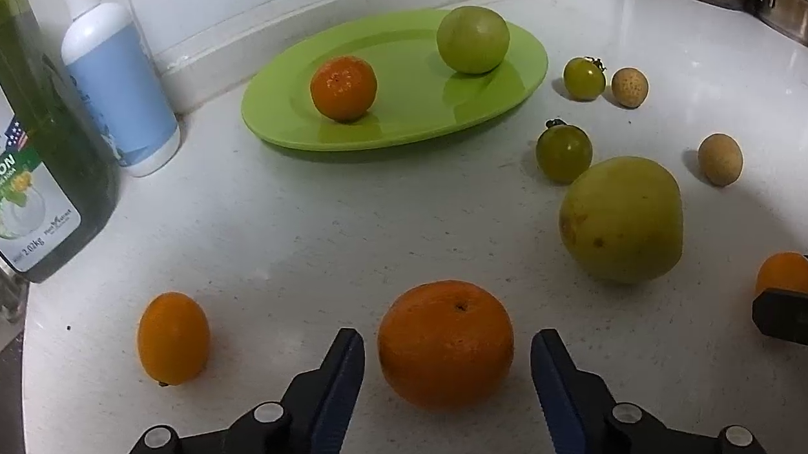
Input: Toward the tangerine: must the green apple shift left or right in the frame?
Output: left
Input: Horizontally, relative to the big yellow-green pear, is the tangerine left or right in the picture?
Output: left
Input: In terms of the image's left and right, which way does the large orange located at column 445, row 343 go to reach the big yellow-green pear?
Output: right
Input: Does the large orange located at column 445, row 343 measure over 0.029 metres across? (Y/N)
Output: Y
